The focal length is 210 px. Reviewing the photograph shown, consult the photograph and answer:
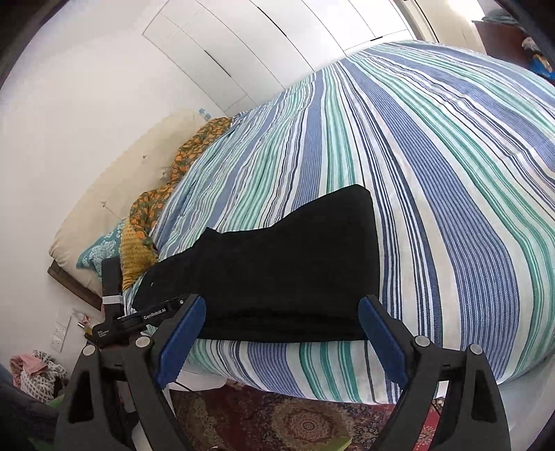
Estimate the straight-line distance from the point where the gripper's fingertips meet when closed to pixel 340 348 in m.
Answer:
0.07

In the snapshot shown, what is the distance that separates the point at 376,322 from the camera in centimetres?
9.0

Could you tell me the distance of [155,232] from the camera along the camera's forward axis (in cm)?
81.7

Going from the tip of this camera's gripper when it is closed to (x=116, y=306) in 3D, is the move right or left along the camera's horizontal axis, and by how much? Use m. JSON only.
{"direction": "left", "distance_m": 0.197}

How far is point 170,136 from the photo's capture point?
133.7 centimetres

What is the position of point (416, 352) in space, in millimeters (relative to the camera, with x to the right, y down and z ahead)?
(53, 45, 62)

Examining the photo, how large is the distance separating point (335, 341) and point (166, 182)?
1.41 m

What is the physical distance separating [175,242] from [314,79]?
3.898 feet

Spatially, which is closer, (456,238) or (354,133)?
(456,238)

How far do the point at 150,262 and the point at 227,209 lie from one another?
43.8 cm

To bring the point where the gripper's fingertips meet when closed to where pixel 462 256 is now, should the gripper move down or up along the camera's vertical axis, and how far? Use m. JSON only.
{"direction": "up", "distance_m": 0.021}

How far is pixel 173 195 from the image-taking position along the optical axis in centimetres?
92.2

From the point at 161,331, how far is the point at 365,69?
1023 millimetres

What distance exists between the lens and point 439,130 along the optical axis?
0.23 m

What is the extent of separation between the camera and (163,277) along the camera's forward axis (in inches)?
18.12

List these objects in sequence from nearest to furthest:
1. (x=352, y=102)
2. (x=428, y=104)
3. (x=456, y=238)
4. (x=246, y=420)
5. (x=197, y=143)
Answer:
(x=456, y=238), (x=428, y=104), (x=352, y=102), (x=246, y=420), (x=197, y=143)

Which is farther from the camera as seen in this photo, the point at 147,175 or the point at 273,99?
the point at 273,99

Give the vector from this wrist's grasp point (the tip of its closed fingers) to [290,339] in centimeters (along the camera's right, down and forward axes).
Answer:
(0.8, 5.4, 4.7)

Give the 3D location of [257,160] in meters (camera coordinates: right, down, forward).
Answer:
(-0.071, -0.244, 0.631)

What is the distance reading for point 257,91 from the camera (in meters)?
1.98

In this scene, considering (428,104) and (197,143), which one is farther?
(197,143)

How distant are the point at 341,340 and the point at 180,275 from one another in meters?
0.37

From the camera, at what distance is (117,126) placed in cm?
109.8

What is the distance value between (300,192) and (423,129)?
24.9 centimetres

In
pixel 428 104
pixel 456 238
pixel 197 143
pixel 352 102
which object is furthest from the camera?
pixel 197 143

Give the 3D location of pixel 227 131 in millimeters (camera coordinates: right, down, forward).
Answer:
(-394, -787, 1400)

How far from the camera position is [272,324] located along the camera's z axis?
0.19 m
